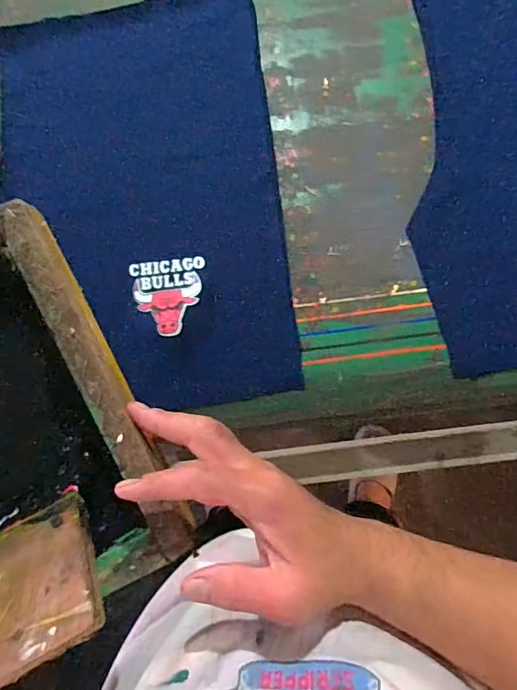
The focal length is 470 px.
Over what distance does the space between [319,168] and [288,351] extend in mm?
211

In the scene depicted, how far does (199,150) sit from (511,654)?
522 mm

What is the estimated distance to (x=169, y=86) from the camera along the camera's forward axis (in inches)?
21.19

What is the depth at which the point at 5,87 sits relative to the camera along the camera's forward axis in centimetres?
54.3

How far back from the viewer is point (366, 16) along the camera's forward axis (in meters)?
0.55

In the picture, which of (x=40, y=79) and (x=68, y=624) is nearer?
(x=68, y=624)

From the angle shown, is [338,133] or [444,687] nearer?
[444,687]

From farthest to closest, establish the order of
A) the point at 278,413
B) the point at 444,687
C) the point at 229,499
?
the point at 278,413 > the point at 444,687 > the point at 229,499

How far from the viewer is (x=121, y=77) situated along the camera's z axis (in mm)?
537

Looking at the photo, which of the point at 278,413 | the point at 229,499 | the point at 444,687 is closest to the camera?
the point at 229,499

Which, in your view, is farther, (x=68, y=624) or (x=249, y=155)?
(x=249, y=155)

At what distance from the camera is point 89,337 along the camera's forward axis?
1.071 feet

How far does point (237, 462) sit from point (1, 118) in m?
0.50

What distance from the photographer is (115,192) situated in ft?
1.73

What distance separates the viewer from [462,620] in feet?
0.99

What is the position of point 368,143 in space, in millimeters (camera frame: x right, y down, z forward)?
(124, -228, 532)

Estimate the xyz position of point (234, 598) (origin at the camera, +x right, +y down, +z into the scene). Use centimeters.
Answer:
(-1.4, 14.0, 26.9)

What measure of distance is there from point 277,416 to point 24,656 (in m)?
0.30

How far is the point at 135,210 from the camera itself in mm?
528

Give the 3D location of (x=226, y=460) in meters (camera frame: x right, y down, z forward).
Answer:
(-0.021, 0.075, 0.313)

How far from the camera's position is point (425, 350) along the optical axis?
51.4cm

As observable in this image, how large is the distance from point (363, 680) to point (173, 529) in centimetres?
14.6

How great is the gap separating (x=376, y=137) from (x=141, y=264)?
0.30 metres
